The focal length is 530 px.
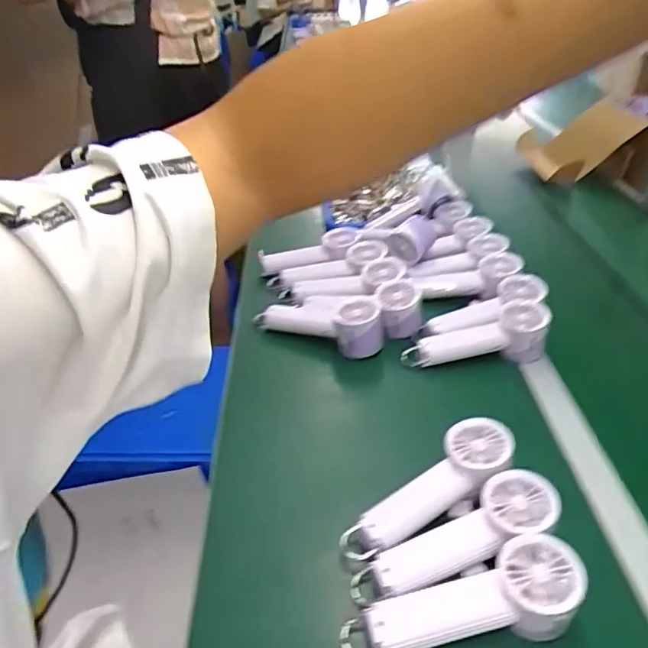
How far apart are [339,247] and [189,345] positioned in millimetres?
599

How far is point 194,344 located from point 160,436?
93.3 centimetres

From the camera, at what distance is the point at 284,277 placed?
2.816 ft

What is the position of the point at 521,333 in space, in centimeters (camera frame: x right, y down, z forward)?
(25.6, 1.2, 68.4)

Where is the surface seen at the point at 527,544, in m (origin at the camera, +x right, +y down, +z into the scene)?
(0.172, 0.186, 0.445)

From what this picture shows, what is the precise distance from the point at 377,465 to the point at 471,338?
0.22 meters

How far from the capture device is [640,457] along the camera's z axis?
0.81 meters

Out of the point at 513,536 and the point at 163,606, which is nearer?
the point at 513,536

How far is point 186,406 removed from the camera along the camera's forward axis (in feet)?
3.73

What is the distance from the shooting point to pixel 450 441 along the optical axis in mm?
546

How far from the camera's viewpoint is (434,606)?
42.9 cm

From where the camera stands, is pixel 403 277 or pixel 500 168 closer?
pixel 403 277

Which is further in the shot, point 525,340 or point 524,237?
point 524,237

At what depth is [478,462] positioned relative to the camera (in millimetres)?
514

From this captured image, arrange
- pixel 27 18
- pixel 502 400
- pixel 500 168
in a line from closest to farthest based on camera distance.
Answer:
pixel 502 400, pixel 27 18, pixel 500 168

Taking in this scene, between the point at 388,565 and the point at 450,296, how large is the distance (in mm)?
455

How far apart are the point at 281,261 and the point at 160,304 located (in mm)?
614

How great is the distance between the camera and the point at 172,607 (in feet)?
4.13

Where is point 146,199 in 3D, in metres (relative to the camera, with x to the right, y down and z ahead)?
(-0.086, -0.060, 0.256)

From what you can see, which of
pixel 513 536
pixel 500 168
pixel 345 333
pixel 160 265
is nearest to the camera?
pixel 160 265

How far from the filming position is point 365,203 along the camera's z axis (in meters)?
1.05

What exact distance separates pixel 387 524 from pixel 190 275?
33.1cm

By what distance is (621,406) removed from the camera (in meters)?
0.85
